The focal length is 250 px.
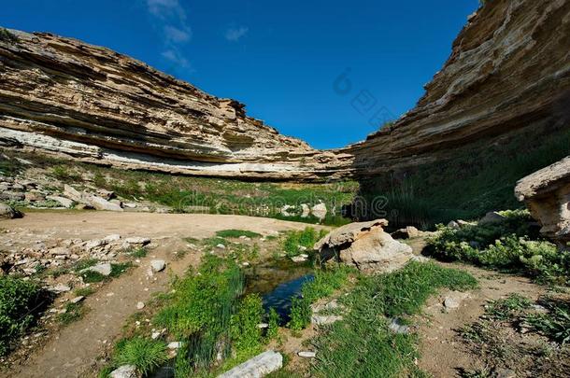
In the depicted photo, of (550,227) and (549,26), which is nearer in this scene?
(550,227)

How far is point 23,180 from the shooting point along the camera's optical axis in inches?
598

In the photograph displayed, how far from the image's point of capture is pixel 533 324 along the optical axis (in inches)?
128

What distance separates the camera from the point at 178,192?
24.7m

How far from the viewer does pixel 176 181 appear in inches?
1084

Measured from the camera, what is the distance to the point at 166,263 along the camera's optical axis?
7.48 metres

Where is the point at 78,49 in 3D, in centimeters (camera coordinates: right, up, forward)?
(-1925, 1304, 2316)

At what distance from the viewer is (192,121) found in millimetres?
29562

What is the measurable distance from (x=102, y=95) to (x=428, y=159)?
106 feet

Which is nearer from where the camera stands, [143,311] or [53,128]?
[143,311]

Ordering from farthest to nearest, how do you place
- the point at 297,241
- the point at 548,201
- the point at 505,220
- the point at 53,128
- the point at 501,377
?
the point at 53,128
the point at 297,241
the point at 505,220
the point at 548,201
the point at 501,377

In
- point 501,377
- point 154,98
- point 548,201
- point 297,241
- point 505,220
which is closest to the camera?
point 501,377

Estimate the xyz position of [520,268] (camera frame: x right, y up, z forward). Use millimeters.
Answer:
(5150, -1734, 5434)

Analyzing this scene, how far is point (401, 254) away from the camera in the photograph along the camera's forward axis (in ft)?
22.5

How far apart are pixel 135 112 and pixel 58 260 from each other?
911 inches

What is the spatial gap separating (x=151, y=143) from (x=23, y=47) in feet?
37.9

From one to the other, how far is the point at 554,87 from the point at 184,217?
2415 centimetres

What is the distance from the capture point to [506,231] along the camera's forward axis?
22.4ft

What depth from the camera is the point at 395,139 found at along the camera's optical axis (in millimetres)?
27797

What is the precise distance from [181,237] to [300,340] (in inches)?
272

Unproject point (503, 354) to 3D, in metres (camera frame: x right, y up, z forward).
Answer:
(2.56, -1.94, 2.93)

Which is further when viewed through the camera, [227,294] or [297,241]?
[297,241]

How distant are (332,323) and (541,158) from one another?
51.6 feet
